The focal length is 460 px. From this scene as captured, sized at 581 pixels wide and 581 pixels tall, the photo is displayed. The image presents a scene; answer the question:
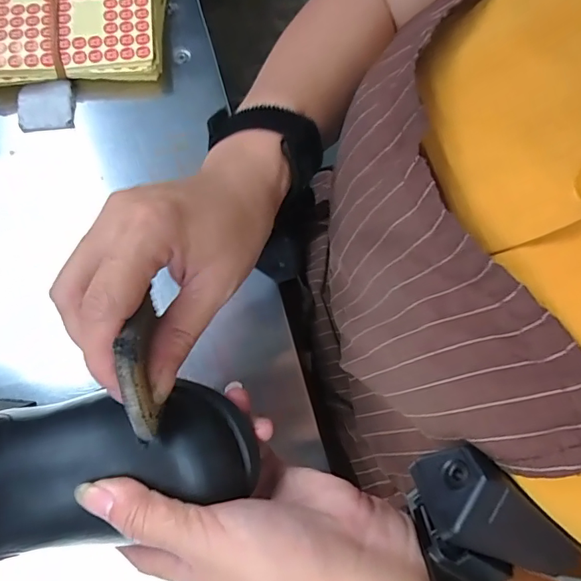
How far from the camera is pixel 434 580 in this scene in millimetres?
189

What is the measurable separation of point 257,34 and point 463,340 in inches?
36.23

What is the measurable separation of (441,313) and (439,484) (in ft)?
0.225

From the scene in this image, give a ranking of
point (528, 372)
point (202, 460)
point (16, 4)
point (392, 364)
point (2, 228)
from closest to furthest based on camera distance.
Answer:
point (528, 372) < point (202, 460) < point (392, 364) < point (16, 4) < point (2, 228)

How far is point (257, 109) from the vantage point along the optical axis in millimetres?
256

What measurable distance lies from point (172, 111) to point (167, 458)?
32.6cm

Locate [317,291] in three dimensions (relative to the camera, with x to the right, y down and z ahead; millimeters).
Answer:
(20, 1, 390)

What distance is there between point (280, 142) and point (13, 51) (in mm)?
297

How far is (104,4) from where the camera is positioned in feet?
1.298

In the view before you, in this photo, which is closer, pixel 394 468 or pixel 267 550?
pixel 267 550

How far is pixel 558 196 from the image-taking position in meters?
0.178

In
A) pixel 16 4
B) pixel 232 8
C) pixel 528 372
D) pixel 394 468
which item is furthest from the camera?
pixel 232 8

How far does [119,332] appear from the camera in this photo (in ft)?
0.545

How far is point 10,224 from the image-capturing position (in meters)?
0.685

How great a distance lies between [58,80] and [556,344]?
16.58 inches

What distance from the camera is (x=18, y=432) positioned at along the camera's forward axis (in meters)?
0.212

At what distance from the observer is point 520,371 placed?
172 mm

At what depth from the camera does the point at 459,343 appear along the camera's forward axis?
0.624ft

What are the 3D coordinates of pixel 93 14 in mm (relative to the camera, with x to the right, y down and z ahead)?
(-177, -248, 391)

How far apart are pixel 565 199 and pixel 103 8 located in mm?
408

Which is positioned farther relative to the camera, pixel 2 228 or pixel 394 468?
pixel 2 228

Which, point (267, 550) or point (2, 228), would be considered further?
point (2, 228)

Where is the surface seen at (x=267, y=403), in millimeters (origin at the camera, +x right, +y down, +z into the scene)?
(-37, 169, 680)
